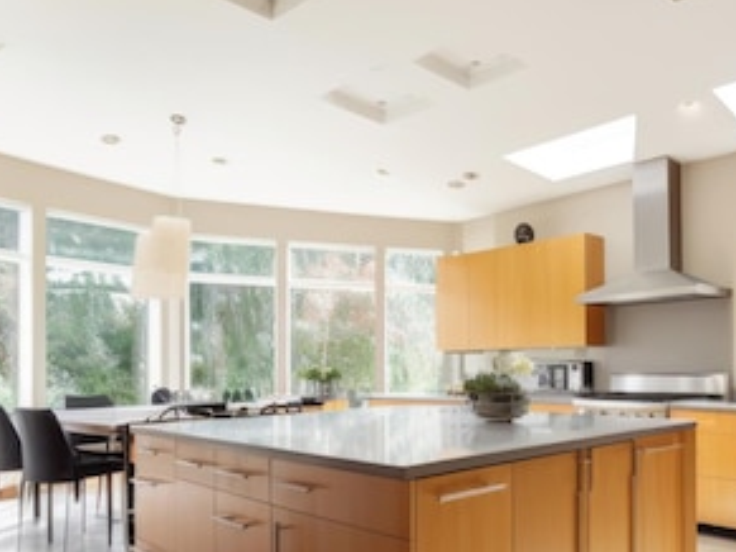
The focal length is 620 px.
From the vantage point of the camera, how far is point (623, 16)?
306 centimetres

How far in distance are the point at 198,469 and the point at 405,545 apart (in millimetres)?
1159

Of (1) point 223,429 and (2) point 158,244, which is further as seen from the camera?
(2) point 158,244

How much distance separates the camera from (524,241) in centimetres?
609

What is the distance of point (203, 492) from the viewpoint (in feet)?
7.78

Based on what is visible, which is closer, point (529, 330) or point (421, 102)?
point (421, 102)

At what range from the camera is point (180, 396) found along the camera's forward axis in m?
5.12

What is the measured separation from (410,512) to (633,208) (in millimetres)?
4191

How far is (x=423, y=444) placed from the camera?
6.16ft

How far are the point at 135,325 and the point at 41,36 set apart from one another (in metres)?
3.46

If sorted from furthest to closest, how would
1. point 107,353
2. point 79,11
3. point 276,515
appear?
point 107,353 → point 79,11 → point 276,515

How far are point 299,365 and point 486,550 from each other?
579cm

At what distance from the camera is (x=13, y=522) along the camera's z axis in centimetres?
502

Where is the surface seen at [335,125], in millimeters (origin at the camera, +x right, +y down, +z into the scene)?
(-162, -1066, 4885)

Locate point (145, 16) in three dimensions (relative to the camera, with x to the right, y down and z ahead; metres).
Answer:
(-1.05, -1.29, 3.73)

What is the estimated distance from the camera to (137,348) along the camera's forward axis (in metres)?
7.01

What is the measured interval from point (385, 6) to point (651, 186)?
2.66 metres

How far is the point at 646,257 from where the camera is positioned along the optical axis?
4.76 m

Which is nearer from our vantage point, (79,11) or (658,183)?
(79,11)

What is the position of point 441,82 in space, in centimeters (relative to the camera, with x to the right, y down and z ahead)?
(51, -119, 406)

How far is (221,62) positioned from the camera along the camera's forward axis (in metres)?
4.10

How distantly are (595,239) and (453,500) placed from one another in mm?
4318

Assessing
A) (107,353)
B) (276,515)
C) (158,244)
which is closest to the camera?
(276,515)
